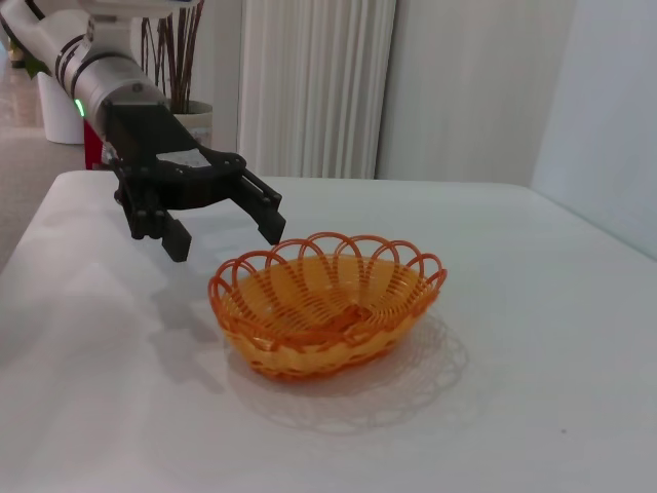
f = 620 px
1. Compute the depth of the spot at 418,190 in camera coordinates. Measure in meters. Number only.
0.785
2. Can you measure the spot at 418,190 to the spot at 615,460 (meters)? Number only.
0.490
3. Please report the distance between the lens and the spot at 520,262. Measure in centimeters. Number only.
58.6
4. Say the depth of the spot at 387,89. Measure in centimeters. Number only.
189.9
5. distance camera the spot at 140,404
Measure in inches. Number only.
13.4
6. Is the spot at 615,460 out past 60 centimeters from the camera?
no
